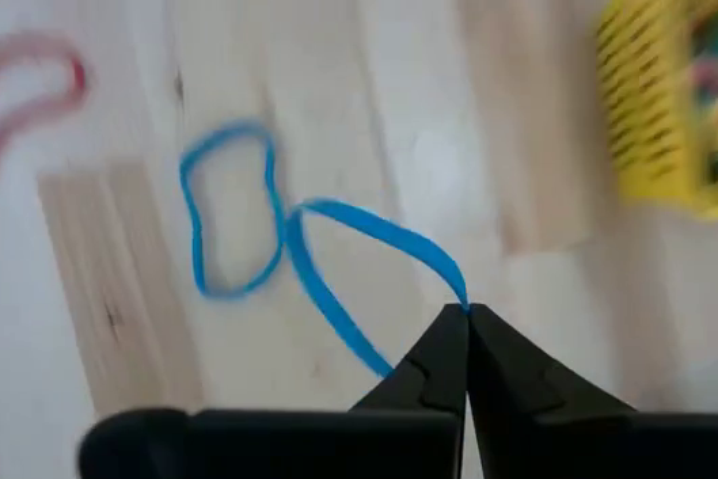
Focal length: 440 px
From the camera's view, does the yellow bin seen at (644, 31) sit to the right or to the left of the blue strip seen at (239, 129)?
Answer: Right.
which way does the blue strip move in the image to get to the yellow bin seen at (644, 31), up or down?
Answer: Up.
Is the blue strip narrow enough for fingers limited to a 2cm opening? Reply YES or NO.
Answer: NO.
